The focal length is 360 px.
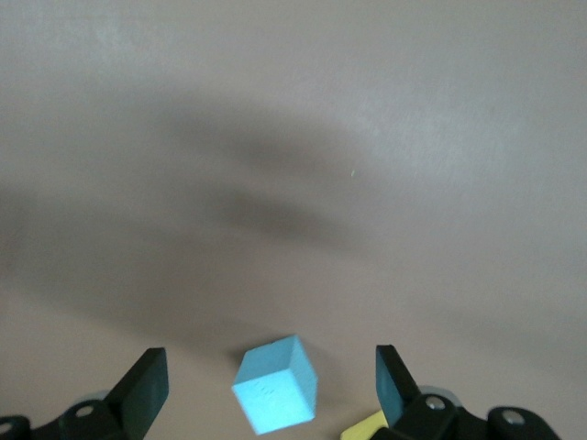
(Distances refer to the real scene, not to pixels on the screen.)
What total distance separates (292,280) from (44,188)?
0.281m

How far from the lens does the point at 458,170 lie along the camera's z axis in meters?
0.316

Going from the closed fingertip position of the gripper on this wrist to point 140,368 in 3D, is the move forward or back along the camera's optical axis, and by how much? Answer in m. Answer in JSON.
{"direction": "back", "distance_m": 0.036}

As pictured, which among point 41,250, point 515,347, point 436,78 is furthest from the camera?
point 41,250

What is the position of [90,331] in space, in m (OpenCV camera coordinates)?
(-0.240, 0.129, 0.412)

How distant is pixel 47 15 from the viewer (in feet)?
1.081

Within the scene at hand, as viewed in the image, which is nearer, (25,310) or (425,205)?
(425,205)

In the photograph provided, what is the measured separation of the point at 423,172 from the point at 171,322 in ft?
1.005

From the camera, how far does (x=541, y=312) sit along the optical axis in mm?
336

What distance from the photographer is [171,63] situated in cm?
32.6

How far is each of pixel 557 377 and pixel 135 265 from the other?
44.8 cm

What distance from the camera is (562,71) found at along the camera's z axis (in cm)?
28.7

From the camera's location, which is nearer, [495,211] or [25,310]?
[495,211]

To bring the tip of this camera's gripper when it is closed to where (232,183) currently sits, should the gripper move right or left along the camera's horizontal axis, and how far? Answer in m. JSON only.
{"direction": "left", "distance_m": 0.051}

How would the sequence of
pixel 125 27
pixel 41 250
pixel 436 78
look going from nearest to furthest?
pixel 436 78, pixel 125 27, pixel 41 250

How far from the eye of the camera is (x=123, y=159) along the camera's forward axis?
0.355 m

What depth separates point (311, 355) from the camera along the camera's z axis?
381mm

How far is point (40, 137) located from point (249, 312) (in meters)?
0.280

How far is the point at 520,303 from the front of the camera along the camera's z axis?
0.337 m

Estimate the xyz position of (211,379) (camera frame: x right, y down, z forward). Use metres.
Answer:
(-0.097, 0.181, 0.405)

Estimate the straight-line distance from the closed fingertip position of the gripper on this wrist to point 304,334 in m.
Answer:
0.221

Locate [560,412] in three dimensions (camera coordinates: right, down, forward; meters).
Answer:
(0.269, 0.194, 0.358)

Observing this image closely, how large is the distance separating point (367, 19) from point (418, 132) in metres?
0.104

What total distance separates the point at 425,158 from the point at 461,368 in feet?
0.717

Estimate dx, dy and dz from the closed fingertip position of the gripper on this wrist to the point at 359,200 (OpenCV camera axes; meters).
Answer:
(0.070, -0.080, 0.170)

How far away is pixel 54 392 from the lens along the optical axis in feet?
1.451

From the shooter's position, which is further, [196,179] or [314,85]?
[196,179]
